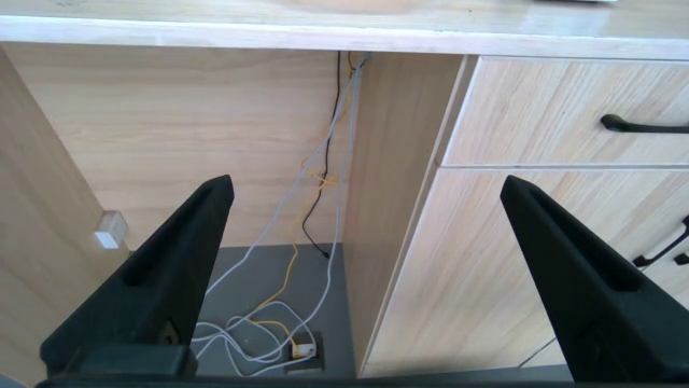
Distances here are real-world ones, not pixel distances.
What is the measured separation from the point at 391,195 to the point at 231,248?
794mm

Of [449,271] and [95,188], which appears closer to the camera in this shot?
[449,271]

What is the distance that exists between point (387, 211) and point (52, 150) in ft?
2.616

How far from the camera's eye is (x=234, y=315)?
1081 millimetres

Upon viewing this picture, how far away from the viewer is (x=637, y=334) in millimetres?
71

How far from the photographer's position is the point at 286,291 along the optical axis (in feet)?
3.712

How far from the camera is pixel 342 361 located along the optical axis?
1029mm

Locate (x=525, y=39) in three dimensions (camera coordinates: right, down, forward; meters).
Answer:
(0.160, -0.144, 0.304)

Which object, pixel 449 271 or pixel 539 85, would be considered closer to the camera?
pixel 539 85

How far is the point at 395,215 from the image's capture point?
57.0 cm

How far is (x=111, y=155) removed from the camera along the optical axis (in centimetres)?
92.0

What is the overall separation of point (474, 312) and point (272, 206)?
661 mm

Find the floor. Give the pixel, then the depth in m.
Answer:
(304, 282), 1.151 m

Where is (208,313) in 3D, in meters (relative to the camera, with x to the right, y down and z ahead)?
(-0.406, 0.329, 1.088)

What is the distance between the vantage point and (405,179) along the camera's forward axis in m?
0.512

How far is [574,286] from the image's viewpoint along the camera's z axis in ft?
0.296

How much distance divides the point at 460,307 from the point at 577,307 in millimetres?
623
